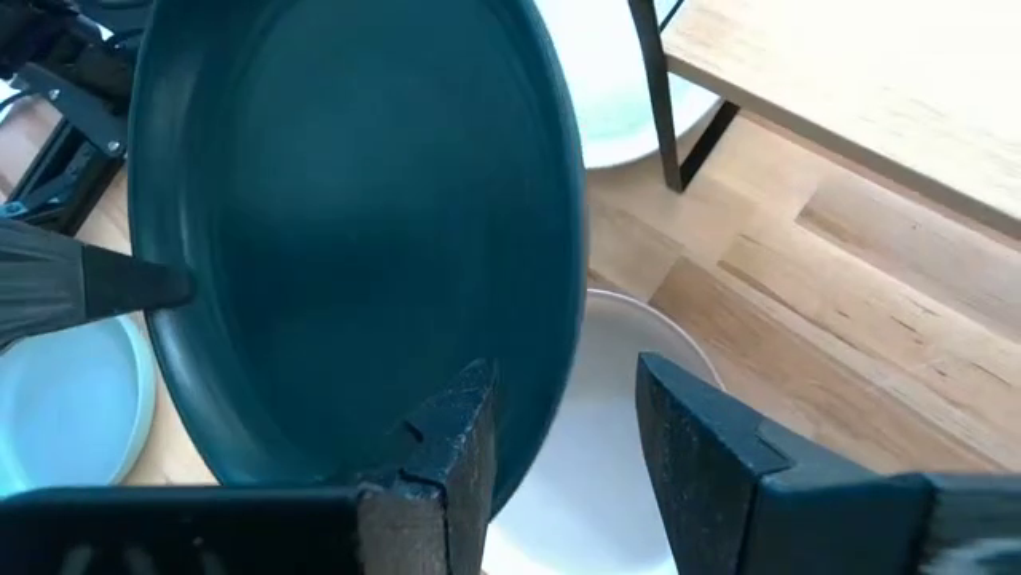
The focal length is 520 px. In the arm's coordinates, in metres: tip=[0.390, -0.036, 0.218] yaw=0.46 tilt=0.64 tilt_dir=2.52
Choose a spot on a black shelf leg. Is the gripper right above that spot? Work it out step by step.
Black shelf leg: pixel (654, 96)
Where the gripper would land: (580, 377)
Gap right in the image ≈ 0.014 m
Gap up in the image ≈ 0.125 m
Image right, in the arm's axes = (cos(yaw), sin(yaw)) = (cos(0.46), sin(0.46)) = (0.896, 0.444)
Image up, in the arm's axes = (-sin(yaw), cos(yaw)) = (-0.444, 0.896)
Move = gap right · image right + gap up · image up = 0.014 · (0.896, 0.444) + 0.125 · (-0.444, 0.896) = (-0.043, 0.118) m
Target = tip + move = (0.390, -0.036) + (-0.043, 0.118) = (0.347, 0.082) m
Distance to move = √((-0.043)² + 0.118²) = 0.126 m
Lined up (within 0.02 m)? 0.126 ≥ 0.02, so no
